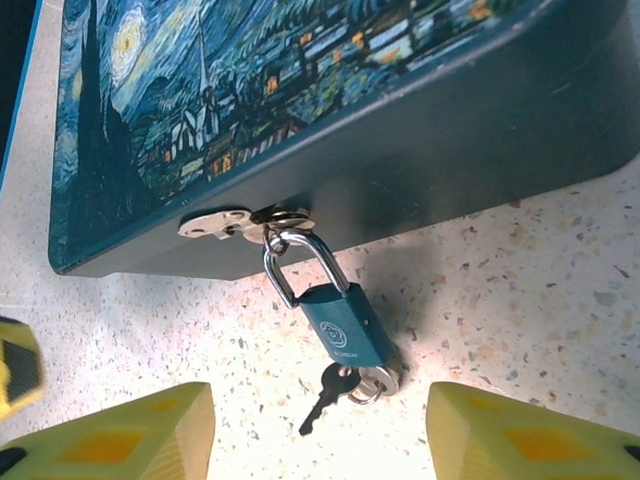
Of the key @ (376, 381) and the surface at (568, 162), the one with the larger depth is the key @ (376, 381).
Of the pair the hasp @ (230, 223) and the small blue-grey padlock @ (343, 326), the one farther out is the small blue-grey padlock.
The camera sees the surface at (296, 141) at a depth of 71 mm.
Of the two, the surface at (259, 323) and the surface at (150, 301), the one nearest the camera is the surface at (259, 323).
